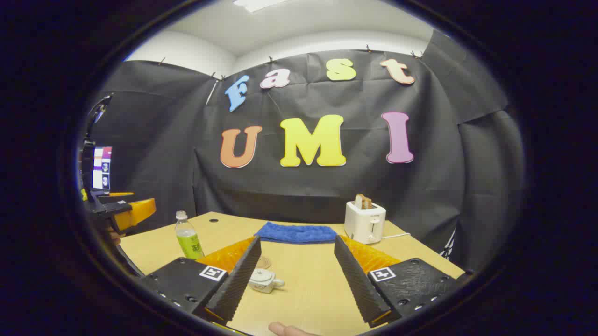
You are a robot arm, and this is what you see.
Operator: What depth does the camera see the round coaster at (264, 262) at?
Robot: The estimated depth of the round coaster at (264, 262) from the camera is 39.3 cm.
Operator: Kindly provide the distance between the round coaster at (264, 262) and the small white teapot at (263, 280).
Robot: Between the round coaster at (264, 262) and the small white teapot at (263, 280), the distance is 19.0 cm.
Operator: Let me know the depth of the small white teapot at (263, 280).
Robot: The z-distance from the camera to the small white teapot at (263, 280) is 22.5 cm.
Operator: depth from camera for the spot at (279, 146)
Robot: The camera sees the spot at (279, 146) at a depth of 83.1 cm.
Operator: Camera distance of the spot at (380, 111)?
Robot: From where the picture was taken, the spot at (380, 111) is about 67.1 cm away.
